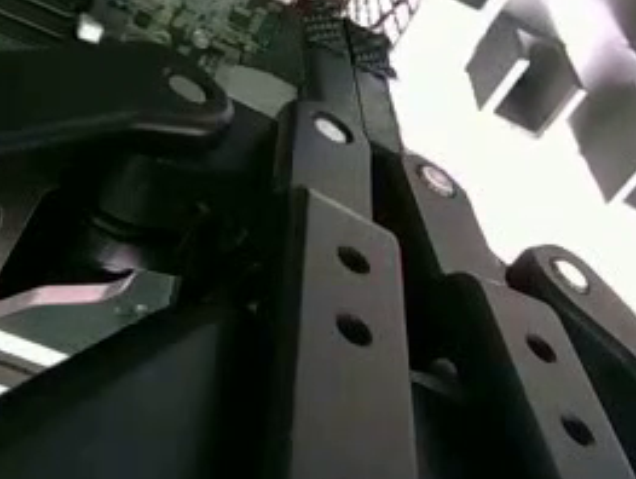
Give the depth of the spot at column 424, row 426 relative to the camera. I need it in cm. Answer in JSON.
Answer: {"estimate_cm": 9.0}
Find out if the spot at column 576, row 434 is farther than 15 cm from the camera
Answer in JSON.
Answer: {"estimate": false}
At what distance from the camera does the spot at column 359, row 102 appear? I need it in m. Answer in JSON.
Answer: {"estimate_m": 0.139}
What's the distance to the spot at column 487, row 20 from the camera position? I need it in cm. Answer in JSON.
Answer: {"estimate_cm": 20.7}
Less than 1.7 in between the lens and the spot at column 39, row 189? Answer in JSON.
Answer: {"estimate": false}
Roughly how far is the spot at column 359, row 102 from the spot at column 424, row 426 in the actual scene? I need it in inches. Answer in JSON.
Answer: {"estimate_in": 2.4}
